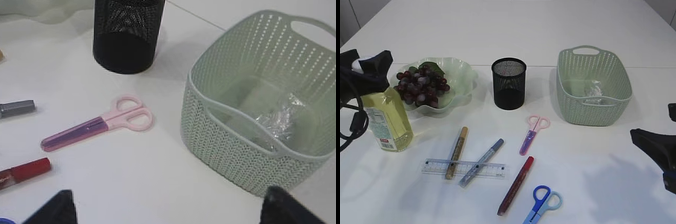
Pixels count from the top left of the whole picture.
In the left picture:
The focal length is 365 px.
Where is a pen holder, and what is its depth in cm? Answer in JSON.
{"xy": [128, 16], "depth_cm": 39.8}
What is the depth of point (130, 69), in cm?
45.3
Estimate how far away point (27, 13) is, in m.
0.486
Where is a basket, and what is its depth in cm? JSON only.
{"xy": [230, 135], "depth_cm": 32.2}
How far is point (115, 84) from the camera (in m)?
0.441
